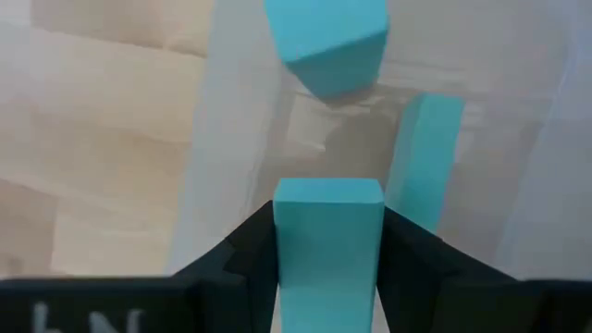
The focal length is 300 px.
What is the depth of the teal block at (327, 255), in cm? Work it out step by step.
Physical size ≈ 2.8 cm
Edges: (277, 255), (378, 255)
Size in pixels = 378 - 277 = 101 px
Depth = focal length * physical size / size in pixels = 300 * 2.8 / 101 = 8.3 cm
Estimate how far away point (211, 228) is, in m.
0.155
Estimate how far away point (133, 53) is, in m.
0.156
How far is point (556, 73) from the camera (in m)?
0.118
